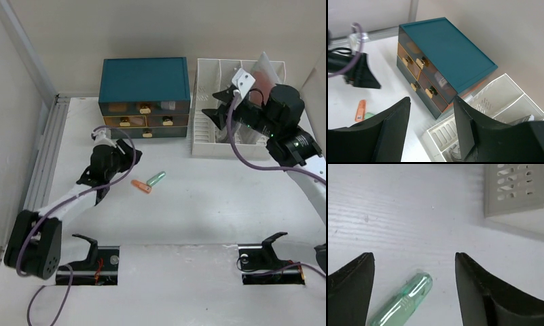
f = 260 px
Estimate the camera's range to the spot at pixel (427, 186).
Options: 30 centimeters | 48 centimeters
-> 30 centimeters
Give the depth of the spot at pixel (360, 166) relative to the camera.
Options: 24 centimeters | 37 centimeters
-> 24 centimeters
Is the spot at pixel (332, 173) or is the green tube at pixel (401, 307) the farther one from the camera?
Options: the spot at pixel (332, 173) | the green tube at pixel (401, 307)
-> the green tube at pixel (401, 307)
